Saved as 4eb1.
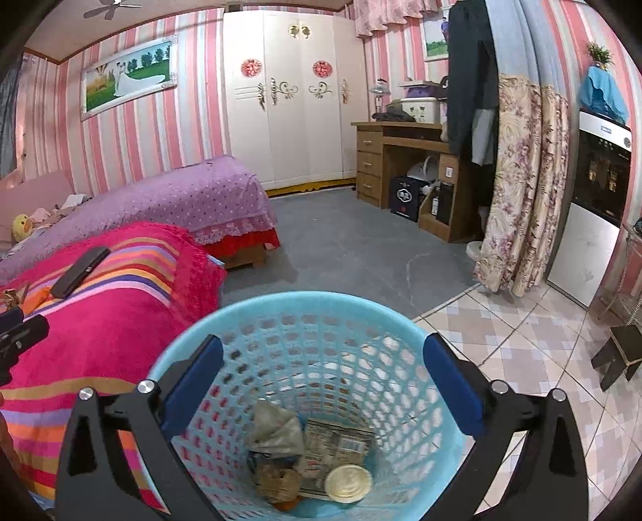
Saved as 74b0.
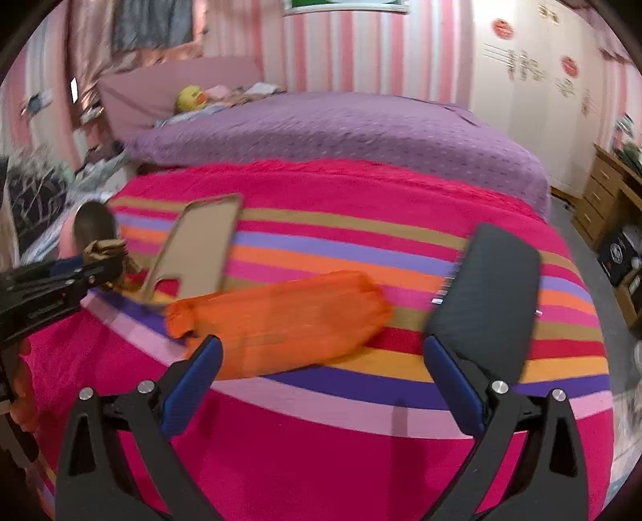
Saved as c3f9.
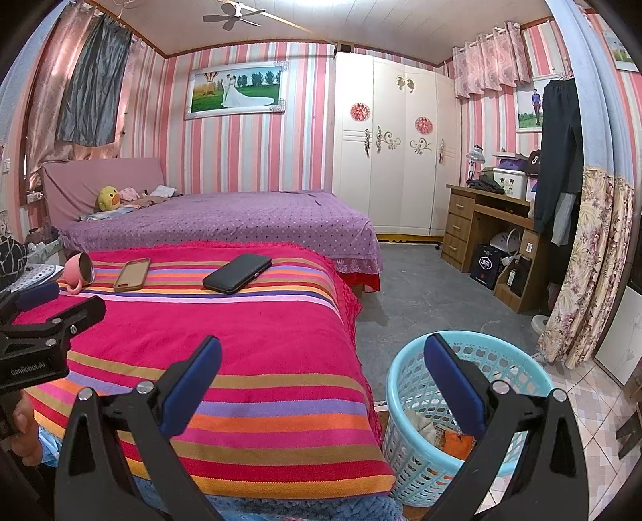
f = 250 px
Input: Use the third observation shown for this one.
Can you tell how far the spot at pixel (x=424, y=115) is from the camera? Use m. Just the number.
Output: 2.256
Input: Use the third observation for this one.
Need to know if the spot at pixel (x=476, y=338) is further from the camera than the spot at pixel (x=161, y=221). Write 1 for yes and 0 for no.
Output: 0
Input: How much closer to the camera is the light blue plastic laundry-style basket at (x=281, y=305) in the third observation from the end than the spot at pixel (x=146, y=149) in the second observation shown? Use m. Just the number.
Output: 0.721
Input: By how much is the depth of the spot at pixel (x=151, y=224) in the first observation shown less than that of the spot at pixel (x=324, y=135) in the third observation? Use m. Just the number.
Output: 2.321
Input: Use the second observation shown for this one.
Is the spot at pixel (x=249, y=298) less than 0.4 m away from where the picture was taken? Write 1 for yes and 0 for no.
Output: 1
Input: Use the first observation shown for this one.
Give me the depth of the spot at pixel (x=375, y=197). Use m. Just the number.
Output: 2.035
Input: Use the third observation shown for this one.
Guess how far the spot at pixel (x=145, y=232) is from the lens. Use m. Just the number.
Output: 1.064
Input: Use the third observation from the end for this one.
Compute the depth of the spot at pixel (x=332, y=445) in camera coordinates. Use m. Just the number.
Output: 0.264
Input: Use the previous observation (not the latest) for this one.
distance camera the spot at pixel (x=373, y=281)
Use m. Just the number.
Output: 0.175
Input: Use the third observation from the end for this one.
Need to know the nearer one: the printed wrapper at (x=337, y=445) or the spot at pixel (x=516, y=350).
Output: printed wrapper at (x=337, y=445)
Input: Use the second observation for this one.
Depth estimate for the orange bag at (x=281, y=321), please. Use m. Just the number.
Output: 0.156
